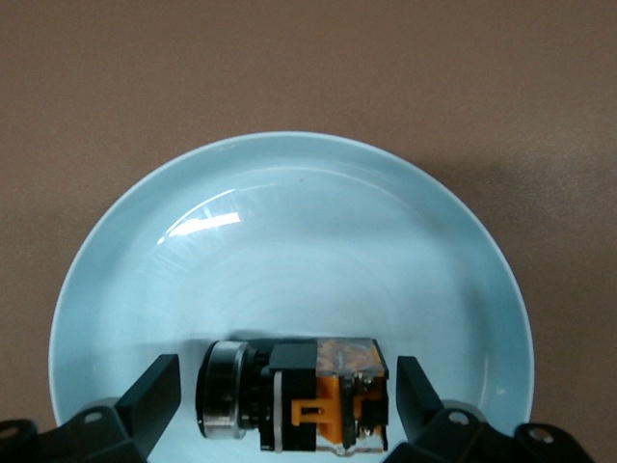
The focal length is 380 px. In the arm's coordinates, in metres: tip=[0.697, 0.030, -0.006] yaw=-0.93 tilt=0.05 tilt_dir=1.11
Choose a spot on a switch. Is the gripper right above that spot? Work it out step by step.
Switch: pixel (299, 395)
Spot straight below the gripper: (288, 376)
Offset right in the image ≈ 0.007 m
Offset up in the image ≈ 0.010 m, ignoring height (the point only appears below the landing spot because of the viewpoint)
Image right, in the arm's axes = (cos(yaw), sin(yaw)) = (cos(-0.93), sin(-0.93)) = (0.598, -0.802)
Image up, in the arm's axes = (-sin(yaw), cos(yaw)) = (0.802, 0.598)
Move = offset right × image right + offset up × image up = 0.007 × (0.598, -0.802) + 0.010 × (0.802, 0.598) = (0.012, 0.000) m
New position = tip + move = (0.697, 0.030) + (0.012, 0.000) = (0.709, 0.030) m
Length of the move = √(0.012² + 0.000²) = 0.012 m
Lined up (within 0.02 m)? 0.012 < 0.02, so yes
